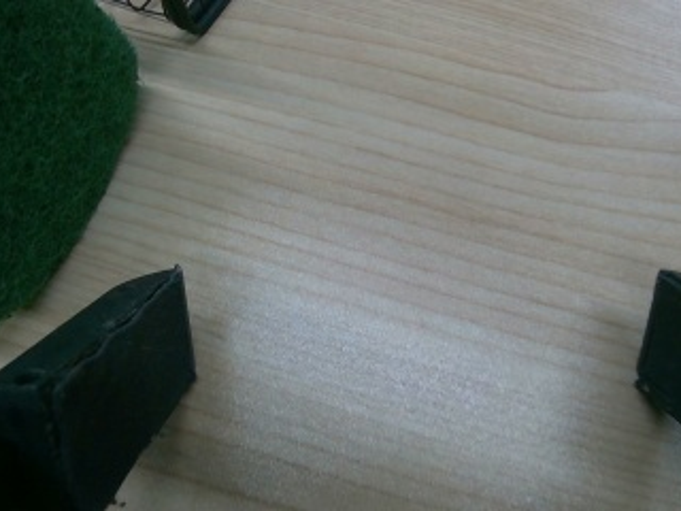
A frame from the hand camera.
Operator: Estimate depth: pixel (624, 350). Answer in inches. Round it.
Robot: ~4 inches
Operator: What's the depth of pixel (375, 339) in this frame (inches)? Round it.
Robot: ~4 inches
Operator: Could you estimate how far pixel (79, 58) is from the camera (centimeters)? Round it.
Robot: ~10 centimeters
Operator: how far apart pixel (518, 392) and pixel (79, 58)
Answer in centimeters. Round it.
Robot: ~11 centimeters
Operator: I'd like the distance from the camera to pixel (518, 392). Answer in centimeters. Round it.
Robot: ~9 centimeters
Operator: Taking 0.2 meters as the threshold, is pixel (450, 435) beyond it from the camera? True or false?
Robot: false
